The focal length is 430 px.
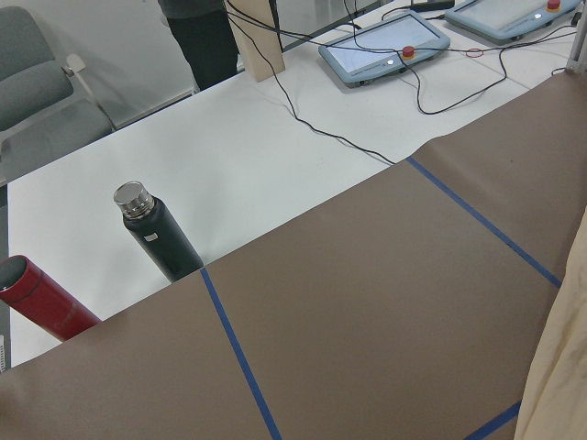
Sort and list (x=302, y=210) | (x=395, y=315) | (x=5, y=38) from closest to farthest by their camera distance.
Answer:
(x=395, y=315), (x=302, y=210), (x=5, y=38)

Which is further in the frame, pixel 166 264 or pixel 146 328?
pixel 166 264

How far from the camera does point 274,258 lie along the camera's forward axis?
2.200 ft

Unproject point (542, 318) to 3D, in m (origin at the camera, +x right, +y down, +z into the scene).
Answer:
(0.307, 0.119, 0.525)

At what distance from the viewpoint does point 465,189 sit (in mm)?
676

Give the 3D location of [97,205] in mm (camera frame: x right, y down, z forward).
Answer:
(-463, -39, 1006)

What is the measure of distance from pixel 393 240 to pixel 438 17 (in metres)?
0.877

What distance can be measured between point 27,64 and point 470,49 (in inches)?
71.97

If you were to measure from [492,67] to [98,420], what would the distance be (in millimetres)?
1080

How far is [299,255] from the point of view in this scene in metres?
0.663

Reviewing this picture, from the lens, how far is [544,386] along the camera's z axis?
469mm

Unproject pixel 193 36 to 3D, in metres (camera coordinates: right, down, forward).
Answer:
(-0.325, -0.606, 1.385)

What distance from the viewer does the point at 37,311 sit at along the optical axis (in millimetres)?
618

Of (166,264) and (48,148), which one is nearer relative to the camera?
(166,264)

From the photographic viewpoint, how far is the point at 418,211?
26.30 inches

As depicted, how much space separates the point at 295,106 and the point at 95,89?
1.547 metres

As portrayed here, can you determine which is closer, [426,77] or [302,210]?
[302,210]

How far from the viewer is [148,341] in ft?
2.038

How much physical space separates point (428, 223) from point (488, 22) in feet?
2.471

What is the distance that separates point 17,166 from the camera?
5.764 ft

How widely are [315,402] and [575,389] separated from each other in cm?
28.9

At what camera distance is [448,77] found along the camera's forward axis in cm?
104.1

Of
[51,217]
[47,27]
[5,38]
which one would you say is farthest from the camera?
[47,27]
